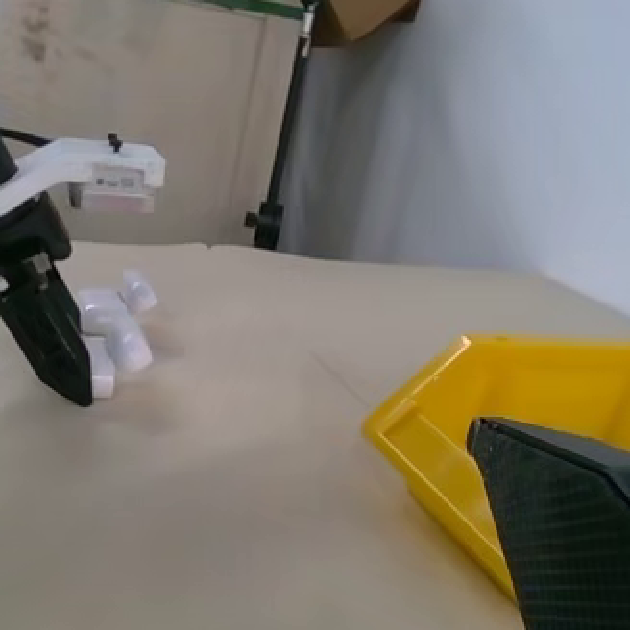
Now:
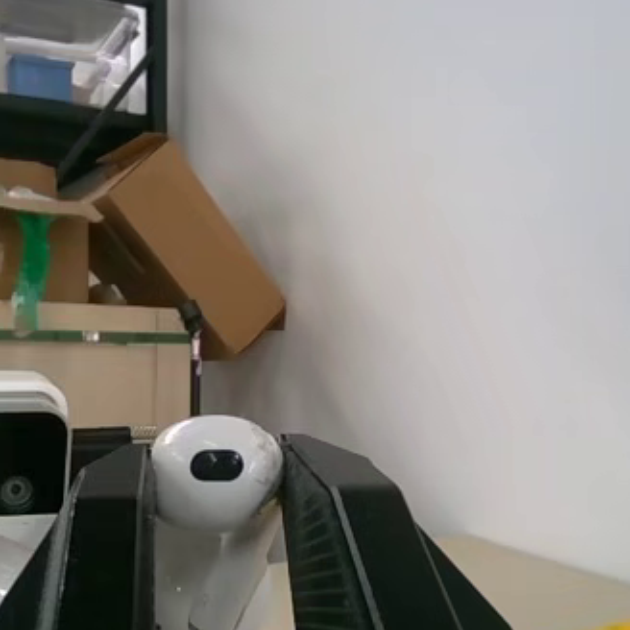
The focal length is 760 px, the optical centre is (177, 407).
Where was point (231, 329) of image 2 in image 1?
[353, 11]
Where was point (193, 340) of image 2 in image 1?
[305, 15]
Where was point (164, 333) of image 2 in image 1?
[277, 3]
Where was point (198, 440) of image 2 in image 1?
moved
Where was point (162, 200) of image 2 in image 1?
out of view
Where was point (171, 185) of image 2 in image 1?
out of view
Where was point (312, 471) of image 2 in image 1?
on the gripper
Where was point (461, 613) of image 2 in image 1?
on the gripper
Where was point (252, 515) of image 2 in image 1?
on the gripper
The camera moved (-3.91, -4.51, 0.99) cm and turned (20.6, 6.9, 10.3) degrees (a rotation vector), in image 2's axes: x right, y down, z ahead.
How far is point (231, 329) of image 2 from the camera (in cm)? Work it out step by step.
Match in image 1: (353, 11)
Lens distortion: small
With the camera's turn undone = (353, 11) rotated by (-20.6, -6.9, -10.3) degrees = (203, 303)
Disparity in x = 203 - 231 = -28 px
Pixels from centre = 203 - 177 = 26 px
Depth = (focal length * move right - pixels from centre * move ahead) / disparity = (760 * (-3.91) - 26 * 0.99) / (-28) = (-2971.6 - 25.74) / (-28) = -2997.34 / (-28) = 107.0 cm
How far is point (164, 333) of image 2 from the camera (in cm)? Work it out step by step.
Match in image 1: (277, 3)
Lens distortion: small
With the camera's turn undone = (277, 3) rotated by (-20.6, -6.9, -10.3) degrees = (136, 306)
Disparity in x = 136 - 164 = -28 px
Pixels from centre = 136 - 177 = -41 px
Depth = (focal length * move right - pixels from centre * move ahead) / disparity = (760 * (-3.91) - (-41) * 0.99) / (-28) = (-2971.6 - (-40.59)) / (-28) = -2931.01 / (-28) = 104.7 cm
